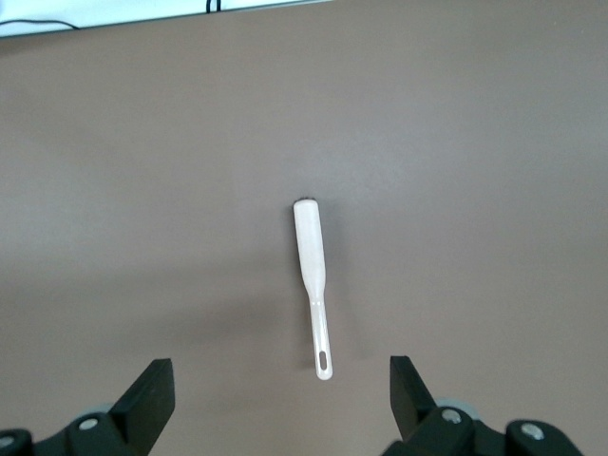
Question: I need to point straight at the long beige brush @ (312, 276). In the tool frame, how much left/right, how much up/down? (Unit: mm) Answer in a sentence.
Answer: In the gripper frame, pointing the fingers straight at the long beige brush @ (312, 276) calls for a shift of 24 millimeters right and 62 millimeters down.

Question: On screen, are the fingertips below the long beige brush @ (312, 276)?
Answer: Yes.

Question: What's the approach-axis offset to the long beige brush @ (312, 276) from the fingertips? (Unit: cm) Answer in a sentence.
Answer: The forward offset of the long beige brush @ (312, 276) from the gripper's fingertips along the gripper's axis is 40.9 centimeters.

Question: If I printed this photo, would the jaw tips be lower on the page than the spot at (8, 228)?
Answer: Yes.

